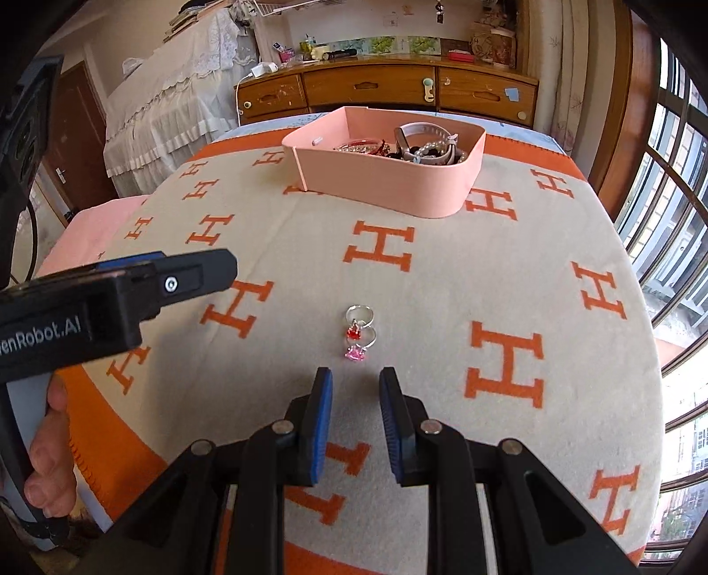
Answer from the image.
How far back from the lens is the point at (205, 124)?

~0.896 m.

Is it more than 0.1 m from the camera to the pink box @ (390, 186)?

Yep.

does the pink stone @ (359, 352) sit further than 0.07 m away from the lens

Yep.

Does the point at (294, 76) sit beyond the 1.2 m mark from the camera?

Nope.

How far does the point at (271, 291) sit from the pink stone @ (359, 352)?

~0.076 m.

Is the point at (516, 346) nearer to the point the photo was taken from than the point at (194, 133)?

Yep.

